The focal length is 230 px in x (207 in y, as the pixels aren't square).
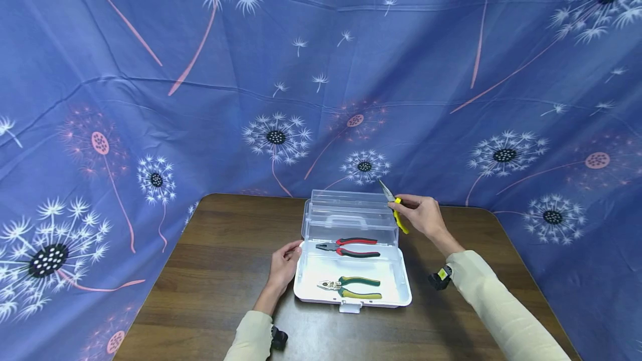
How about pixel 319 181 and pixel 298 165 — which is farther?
pixel 319 181

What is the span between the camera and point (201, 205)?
79.7 cm

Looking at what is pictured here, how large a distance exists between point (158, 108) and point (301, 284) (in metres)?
0.560

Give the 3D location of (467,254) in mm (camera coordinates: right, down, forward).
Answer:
(269, 144, 412)

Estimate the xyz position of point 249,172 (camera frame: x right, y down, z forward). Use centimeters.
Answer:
(-20.5, -2.8, 72.9)

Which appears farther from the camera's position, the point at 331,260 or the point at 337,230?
the point at 337,230

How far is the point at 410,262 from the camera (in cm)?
69.7

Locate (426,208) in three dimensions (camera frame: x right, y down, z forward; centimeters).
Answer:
(24.1, 6.7, 50.4)

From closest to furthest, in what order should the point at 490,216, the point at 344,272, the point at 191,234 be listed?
the point at 344,272, the point at 191,234, the point at 490,216

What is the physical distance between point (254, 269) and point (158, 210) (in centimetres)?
29.6

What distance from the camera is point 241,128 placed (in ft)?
1.892

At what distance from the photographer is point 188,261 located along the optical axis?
0.645 m

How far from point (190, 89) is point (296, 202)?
0.490m

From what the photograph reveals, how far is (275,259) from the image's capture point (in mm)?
548

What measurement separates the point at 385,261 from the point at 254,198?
1.589ft

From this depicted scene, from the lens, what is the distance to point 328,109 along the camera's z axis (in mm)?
522

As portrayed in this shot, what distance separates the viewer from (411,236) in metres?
0.751

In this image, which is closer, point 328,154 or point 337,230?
point 328,154

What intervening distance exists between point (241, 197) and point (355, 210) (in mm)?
411

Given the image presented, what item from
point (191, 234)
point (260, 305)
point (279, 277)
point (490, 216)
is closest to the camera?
point (260, 305)

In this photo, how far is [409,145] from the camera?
0.623 meters

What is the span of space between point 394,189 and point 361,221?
16.2 cm

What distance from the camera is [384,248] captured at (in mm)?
636
